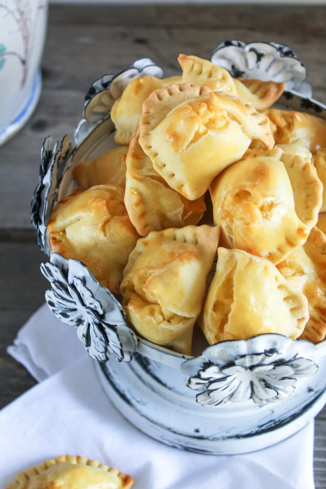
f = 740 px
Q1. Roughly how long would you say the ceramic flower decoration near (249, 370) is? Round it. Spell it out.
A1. Three inches

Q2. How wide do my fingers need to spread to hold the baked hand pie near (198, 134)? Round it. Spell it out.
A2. Three inches

